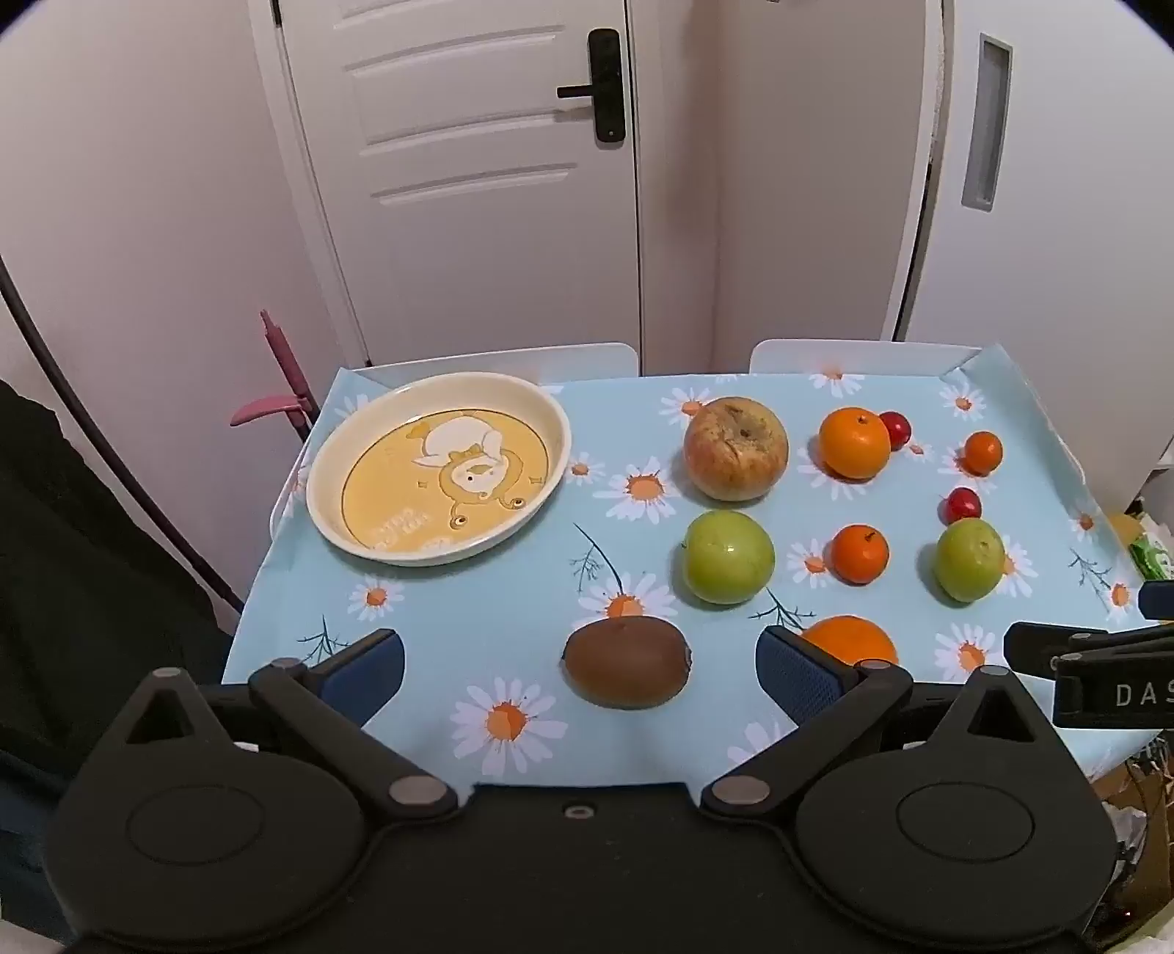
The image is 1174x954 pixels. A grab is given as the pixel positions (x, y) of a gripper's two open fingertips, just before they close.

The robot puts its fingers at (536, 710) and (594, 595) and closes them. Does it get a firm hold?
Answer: No

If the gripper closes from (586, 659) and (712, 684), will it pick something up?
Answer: No

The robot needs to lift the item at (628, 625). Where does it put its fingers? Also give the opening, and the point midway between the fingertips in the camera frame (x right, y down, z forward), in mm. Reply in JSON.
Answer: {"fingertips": [[603, 743], [657, 606]], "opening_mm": 89, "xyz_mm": [28, 88, 289]}

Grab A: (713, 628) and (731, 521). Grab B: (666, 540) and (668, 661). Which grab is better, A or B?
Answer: A

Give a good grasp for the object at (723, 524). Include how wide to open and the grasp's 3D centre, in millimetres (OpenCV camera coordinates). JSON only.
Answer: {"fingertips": [[664, 557], [785, 584]], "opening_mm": 75, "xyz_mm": [86, 37, 317]}

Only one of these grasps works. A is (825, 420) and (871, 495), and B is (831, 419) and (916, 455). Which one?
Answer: A

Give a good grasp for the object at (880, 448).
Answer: [[805, 437], [896, 473]]

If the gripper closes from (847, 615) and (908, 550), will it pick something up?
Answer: No

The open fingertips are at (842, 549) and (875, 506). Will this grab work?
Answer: No

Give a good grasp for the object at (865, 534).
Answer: [[809, 547], [900, 572]]

